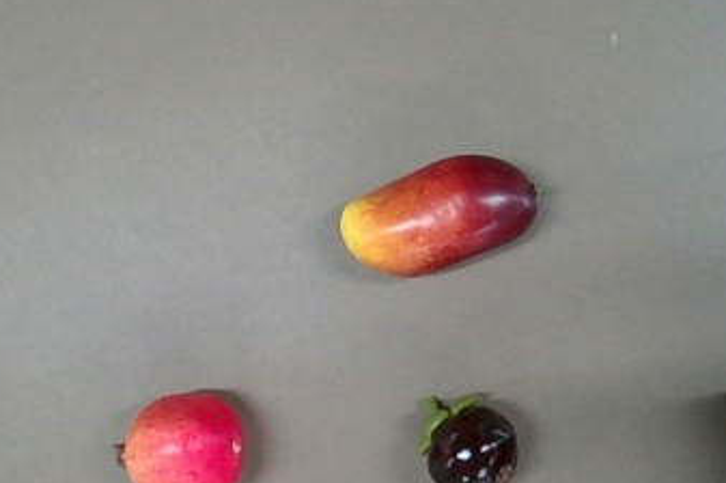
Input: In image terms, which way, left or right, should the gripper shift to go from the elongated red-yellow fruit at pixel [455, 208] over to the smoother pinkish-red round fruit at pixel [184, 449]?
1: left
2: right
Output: 1
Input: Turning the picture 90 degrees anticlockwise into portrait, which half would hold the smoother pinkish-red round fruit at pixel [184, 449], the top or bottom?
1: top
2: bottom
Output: 2
